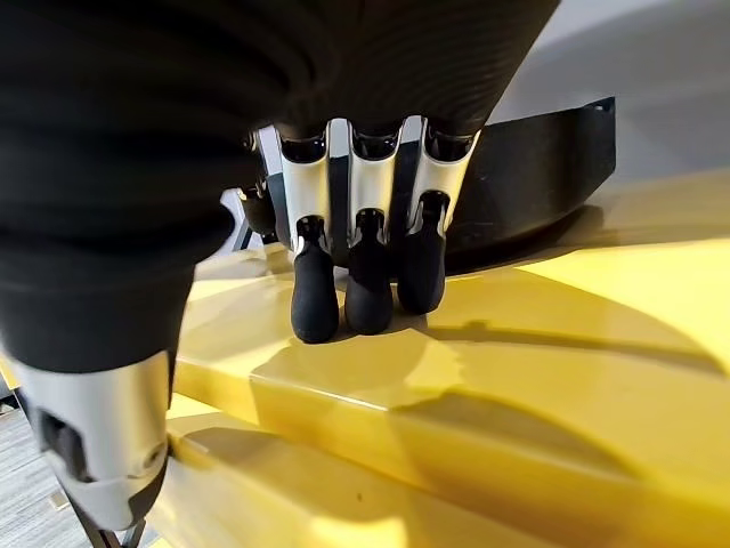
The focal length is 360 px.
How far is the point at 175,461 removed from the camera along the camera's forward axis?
3.98 inches

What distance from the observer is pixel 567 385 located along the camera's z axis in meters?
0.07

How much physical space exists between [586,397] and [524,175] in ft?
0.39

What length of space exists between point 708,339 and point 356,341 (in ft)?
0.27

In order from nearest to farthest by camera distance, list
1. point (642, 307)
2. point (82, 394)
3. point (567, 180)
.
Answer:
point (82, 394), point (642, 307), point (567, 180)

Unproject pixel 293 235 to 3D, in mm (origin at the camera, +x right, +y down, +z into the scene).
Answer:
(-19, -20, 128)

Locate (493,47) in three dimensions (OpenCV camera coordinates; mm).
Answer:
(26, -44, 65)

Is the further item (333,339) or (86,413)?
(333,339)

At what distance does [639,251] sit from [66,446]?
0.616 ft

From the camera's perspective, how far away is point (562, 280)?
12.8 cm

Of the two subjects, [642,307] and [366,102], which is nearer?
[366,102]

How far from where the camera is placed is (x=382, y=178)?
0.378 ft

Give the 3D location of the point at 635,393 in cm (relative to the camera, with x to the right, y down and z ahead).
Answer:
(5.3, 1.9, 6.6)

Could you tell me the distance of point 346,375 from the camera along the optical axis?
91 millimetres

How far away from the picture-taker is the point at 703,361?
0.231ft

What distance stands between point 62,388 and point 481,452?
73mm

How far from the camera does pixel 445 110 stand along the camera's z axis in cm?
8.3

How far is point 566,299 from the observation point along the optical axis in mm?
112

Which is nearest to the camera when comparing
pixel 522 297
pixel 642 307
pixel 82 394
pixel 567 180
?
pixel 82 394

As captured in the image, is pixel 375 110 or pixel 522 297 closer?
pixel 375 110

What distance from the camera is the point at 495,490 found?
0.06 meters

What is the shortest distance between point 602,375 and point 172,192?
85 mm

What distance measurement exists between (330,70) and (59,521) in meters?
1.27
